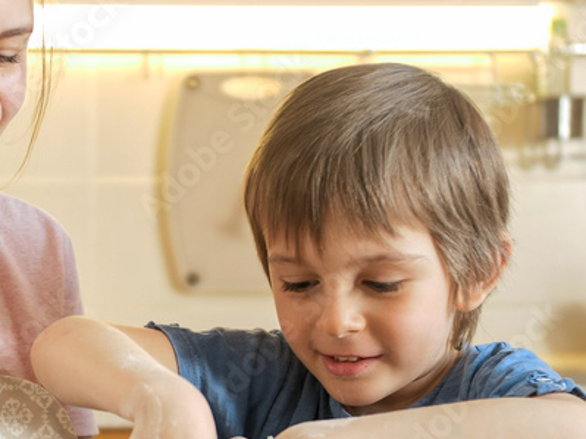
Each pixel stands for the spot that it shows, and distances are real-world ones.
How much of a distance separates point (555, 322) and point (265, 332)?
153cm

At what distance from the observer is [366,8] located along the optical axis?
2.67m

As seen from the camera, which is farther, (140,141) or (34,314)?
(140,141)

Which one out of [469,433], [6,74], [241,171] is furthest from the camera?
[241,171]

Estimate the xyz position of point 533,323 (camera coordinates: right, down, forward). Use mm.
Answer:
(530, 235, 2675)

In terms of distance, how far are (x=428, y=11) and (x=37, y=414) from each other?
1.78 m

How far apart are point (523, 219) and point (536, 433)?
5.90 ft

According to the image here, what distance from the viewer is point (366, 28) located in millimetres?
2665

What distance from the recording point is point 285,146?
111cm

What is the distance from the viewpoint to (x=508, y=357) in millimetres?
1092

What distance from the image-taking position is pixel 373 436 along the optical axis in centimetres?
87

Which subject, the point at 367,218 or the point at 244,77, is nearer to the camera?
the point at 367,218

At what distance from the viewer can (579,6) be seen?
108 inches

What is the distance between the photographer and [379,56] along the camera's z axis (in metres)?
2.67

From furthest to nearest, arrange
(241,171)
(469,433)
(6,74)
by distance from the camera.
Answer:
(241,171) → (6,74) → (469,433)

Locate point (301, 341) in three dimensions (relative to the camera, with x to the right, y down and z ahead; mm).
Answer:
(8, 113, 1087)

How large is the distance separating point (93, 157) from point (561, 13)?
3.59 feet

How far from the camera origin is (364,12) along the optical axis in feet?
8.75

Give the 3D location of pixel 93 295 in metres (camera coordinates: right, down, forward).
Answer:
(-0.45, 0.17, 2.60)

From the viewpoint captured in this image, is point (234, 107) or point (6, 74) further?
point (234, 107)

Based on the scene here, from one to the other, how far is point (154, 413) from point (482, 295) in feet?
1.28

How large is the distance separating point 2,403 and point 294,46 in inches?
65.3

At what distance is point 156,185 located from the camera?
8.57 feet
